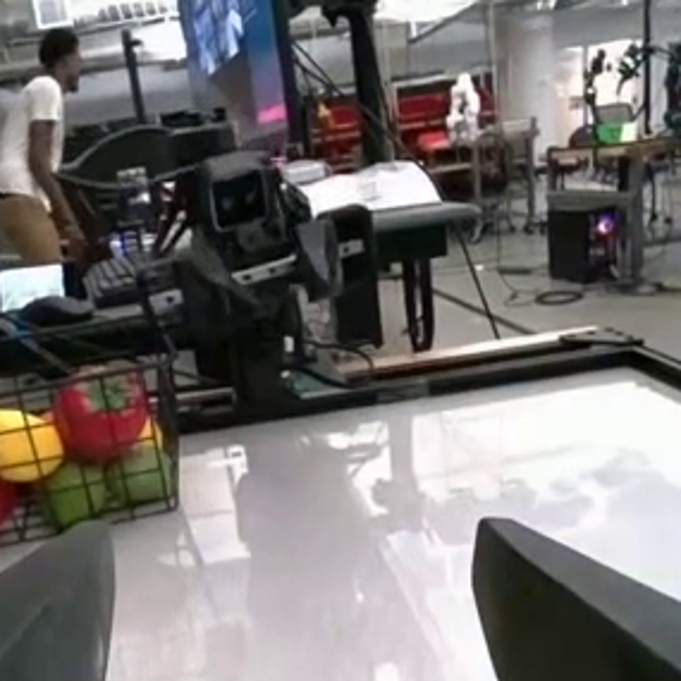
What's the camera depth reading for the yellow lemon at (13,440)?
0.59 m from the camera.

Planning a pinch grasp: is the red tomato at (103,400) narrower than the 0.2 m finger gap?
Yes.

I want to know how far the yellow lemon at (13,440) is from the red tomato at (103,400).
Roughly 0.08 m in a straight line.

